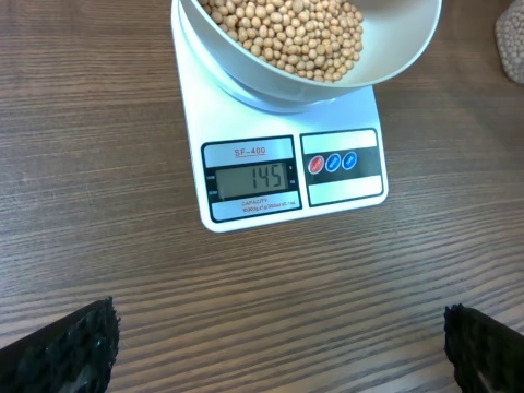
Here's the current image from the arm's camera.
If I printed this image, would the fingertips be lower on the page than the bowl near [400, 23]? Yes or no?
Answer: Yes.
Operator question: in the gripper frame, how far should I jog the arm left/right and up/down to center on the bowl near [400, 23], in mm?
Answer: Aligning the claw with the bowl near [400, 23] in the gripper frame takes 76 mm to the right and 73 mm up.
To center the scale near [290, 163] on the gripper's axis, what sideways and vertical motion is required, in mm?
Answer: Move the gripper 1 mm to the right and 21 mm down.
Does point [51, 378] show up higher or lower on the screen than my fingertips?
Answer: In the photo, point [51, 378] appears lower than the fingertips.
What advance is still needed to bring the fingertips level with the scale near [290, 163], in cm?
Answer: Approximately 17.7 cm.
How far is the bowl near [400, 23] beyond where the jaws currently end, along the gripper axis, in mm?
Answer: Approximately 200 mm.
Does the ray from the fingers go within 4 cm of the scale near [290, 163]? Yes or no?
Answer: Yes.
